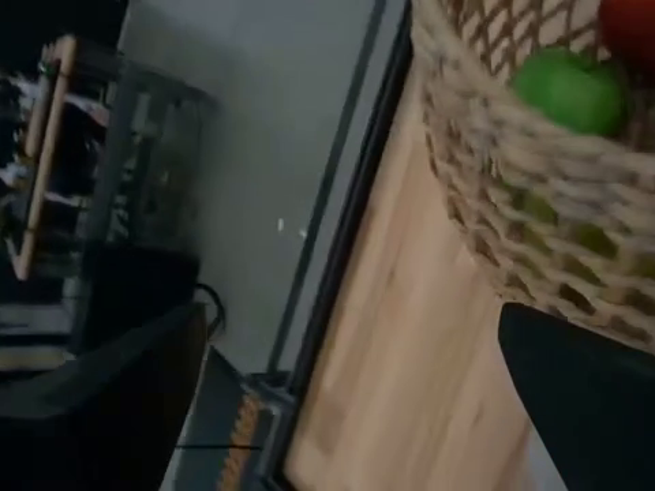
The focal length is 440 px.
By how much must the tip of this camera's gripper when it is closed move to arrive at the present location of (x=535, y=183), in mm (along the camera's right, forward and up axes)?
(73, 64, 45)

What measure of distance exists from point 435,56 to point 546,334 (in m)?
0.148

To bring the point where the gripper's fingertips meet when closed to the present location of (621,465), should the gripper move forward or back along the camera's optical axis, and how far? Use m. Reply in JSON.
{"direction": "back", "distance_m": 0.038}

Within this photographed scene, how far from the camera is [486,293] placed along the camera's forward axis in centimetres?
39.7

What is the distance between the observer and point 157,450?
81 mm

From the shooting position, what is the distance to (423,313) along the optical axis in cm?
44.3

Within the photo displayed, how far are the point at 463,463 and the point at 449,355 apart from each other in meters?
0.094

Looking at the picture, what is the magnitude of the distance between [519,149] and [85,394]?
0.540 feet

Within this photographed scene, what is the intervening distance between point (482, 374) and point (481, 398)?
0.021 meters

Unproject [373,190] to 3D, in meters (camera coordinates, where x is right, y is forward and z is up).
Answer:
(0.053, 0.517, 0.064)

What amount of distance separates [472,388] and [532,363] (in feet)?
1.076

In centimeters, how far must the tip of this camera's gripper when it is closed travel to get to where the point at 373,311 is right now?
38.6

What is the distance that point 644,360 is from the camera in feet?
0.248

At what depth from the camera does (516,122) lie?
16.7 centimetres

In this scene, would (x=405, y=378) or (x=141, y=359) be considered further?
(x=405, y=378)

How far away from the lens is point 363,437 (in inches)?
18.63

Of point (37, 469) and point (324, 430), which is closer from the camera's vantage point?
point (37, 469)

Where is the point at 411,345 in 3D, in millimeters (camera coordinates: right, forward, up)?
(84, 446, -101)

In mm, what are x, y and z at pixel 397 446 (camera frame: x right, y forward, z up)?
(70, 441, -202)

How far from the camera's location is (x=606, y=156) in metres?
0.145

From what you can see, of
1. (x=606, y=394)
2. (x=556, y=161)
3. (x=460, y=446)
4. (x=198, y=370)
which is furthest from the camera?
(x=460, y=446)

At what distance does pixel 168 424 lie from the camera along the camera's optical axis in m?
0.085

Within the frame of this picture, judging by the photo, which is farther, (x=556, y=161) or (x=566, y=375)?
(x=556, y=161)

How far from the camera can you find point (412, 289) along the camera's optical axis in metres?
0.457

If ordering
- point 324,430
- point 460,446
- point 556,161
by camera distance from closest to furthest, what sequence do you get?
1. point 556,161
2. point 460,446
3. point 324,430

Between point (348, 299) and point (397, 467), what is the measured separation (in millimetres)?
183

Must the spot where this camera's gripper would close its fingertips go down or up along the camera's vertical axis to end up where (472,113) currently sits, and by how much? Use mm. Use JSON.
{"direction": "up", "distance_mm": 74}
